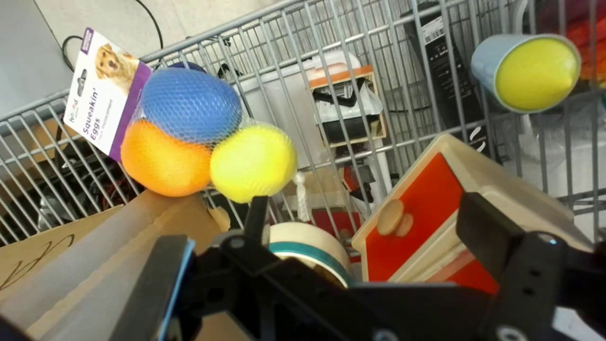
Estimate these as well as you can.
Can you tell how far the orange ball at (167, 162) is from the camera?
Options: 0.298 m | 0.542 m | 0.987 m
0.298 m
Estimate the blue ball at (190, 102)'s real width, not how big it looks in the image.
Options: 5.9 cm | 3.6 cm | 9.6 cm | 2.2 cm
5.9 cm
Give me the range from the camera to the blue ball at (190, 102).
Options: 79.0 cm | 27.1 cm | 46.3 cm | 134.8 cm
27.1 cm
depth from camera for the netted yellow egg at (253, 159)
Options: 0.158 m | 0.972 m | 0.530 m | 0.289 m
0.289 m
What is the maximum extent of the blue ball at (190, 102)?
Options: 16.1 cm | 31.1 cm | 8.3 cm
8.3 cm
